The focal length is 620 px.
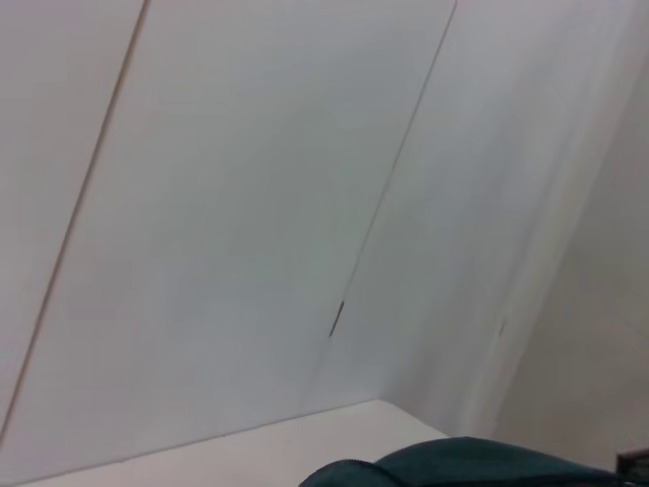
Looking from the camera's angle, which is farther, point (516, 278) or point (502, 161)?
point (516, 278)

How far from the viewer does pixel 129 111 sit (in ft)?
1.257

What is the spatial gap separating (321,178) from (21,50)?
1.005ft

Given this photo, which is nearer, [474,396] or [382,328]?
[382,328]

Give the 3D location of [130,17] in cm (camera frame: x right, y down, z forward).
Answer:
(-10.8, -13.3, 36.1)

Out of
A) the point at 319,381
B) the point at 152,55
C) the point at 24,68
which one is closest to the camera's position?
the point at 24,68

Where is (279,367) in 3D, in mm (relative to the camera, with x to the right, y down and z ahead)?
(-40, 126, 641)

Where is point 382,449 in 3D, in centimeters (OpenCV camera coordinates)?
(7.8, 24.5, 74.5)

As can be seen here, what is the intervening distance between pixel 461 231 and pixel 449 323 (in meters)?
0.182

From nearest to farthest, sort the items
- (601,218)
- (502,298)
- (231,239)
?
1. (231,239)
2. (502,298)
3. (601,218)

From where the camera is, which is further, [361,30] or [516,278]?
[516,278]

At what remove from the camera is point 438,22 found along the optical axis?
2.143 ft

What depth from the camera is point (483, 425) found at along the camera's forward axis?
4.993ft

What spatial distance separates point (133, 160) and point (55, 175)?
5.4 centimetres

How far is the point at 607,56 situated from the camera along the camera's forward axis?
1231 millimetres

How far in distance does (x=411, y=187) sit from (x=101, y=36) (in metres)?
0.456

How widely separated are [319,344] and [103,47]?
0.425 m

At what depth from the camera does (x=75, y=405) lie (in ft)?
1.429

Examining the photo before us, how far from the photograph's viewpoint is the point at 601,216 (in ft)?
5.123

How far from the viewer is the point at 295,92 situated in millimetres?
506

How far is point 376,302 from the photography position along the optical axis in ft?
2.546

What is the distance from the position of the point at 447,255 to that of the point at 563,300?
2.640 ft

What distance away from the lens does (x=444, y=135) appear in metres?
0.763
